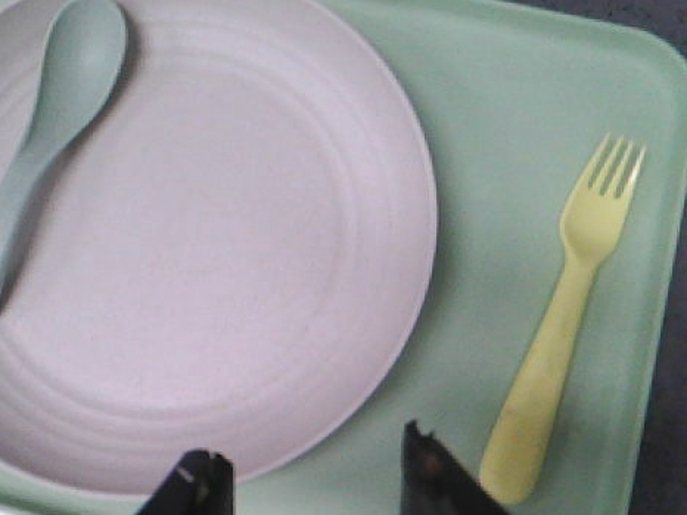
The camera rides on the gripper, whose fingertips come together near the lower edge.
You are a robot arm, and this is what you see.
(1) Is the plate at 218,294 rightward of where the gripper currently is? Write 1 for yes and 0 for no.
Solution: 0
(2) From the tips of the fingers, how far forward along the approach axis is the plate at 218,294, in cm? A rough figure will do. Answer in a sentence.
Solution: The plate at 218,294 lies ahead of the gripper tips, along the gripper axis, by 19 centimetres.
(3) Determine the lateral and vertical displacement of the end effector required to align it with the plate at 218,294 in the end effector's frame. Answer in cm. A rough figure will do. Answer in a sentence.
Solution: It's 4 centimetres left and 3 centimetres down in the gripper's frame.
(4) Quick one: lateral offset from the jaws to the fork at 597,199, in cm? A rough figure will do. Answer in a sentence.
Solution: Laterally, the fork at 597,199 lies away from the gripper tips by 12 centimetres right.
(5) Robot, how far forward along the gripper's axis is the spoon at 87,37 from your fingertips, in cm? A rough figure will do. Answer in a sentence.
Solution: To be level with the spoon at 87,37, the gripper must still advance 23 centimetres.
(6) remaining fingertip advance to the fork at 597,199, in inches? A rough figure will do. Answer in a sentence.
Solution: The gripper's remaining advance to be level with the fork at 597,199 is 8 inches.
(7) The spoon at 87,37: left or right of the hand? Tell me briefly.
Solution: The spoon at 87,37 is positioned to the gripper's left.
